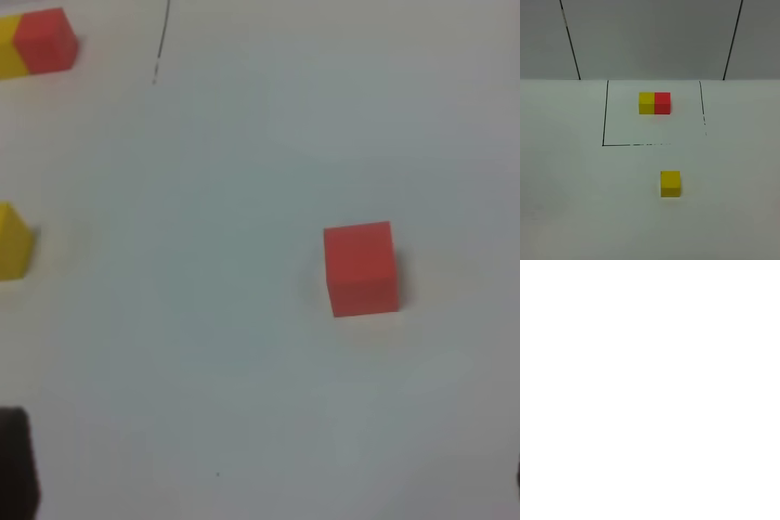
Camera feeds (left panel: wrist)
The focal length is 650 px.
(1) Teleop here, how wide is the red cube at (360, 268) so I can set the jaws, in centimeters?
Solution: 3.6 cm
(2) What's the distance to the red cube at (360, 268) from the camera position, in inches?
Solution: 13.4 in
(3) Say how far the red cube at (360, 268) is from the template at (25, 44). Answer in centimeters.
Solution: 35.9 cm
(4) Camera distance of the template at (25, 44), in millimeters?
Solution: 536 mm
